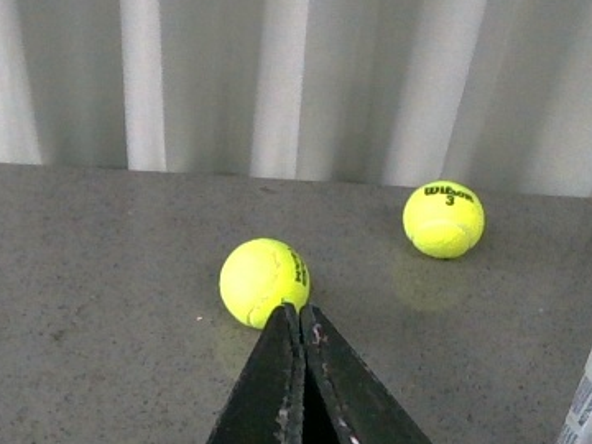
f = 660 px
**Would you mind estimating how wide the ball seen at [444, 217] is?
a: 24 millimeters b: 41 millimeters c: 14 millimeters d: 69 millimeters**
d

